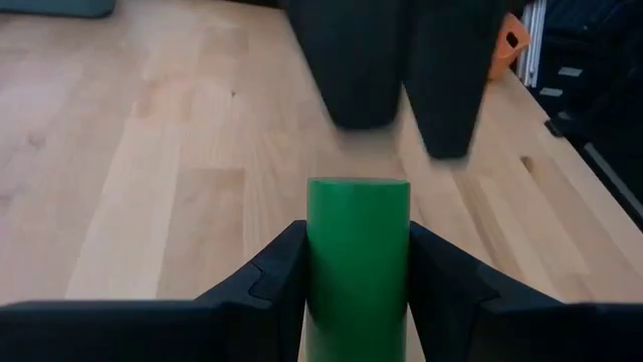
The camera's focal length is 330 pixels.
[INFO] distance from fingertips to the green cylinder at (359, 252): 3.0 centimeters.
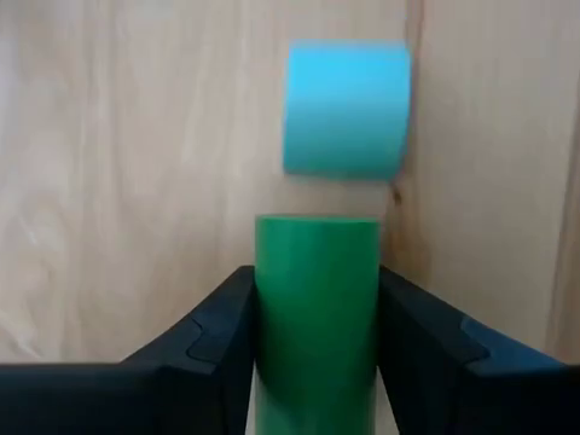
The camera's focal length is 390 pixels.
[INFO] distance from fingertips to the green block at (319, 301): 3.0 centimeters.
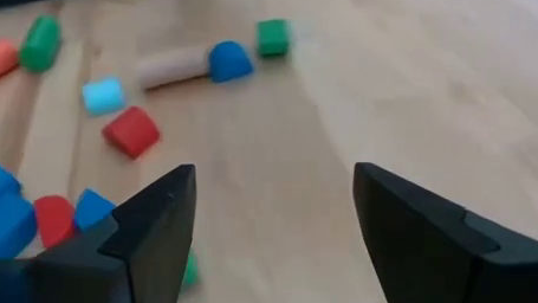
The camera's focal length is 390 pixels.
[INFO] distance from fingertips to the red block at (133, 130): 19.7 centimeters.
